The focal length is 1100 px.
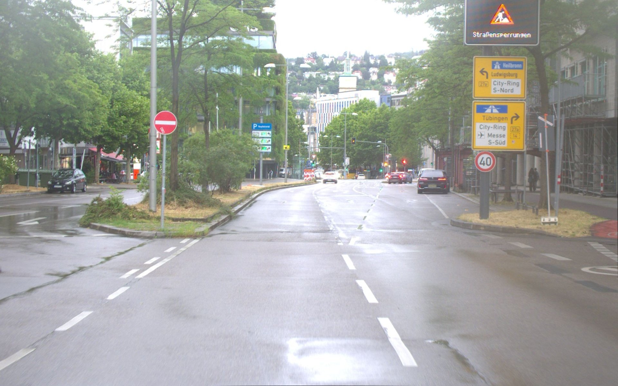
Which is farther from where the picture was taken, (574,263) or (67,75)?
(67,75)

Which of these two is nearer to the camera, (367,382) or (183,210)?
(367,382)

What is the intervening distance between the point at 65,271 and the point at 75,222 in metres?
15.2

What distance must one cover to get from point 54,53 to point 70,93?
8.42 m

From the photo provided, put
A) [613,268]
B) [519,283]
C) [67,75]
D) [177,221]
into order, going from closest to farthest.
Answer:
[519,283] < [613,268] < [177,221] < [67,75]

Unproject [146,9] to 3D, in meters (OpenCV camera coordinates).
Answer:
(-5.86, -6.50, 40.17)

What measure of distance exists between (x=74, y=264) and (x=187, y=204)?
18.8 m

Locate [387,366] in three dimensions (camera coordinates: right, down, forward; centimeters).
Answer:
(65, 142, 891)

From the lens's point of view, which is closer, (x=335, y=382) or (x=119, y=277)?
(x=335, y=382)

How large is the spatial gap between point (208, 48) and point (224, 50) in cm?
69

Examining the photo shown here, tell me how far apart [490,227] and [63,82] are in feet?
150

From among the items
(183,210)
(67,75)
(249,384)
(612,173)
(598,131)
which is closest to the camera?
(249,384)

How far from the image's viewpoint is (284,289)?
14.8 m

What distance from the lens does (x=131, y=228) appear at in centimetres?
2808

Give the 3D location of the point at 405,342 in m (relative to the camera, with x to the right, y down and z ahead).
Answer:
(0.92, 1.41, 10.23)

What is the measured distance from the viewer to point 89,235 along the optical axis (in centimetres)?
2670

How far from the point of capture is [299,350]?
9.73 meters

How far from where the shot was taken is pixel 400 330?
10844 millimetres

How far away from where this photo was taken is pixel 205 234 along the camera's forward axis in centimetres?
2758

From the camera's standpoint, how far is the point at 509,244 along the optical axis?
2379cm

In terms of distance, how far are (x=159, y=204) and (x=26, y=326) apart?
26394 mm

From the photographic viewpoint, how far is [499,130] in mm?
31460

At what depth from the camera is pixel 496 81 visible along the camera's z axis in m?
31.4
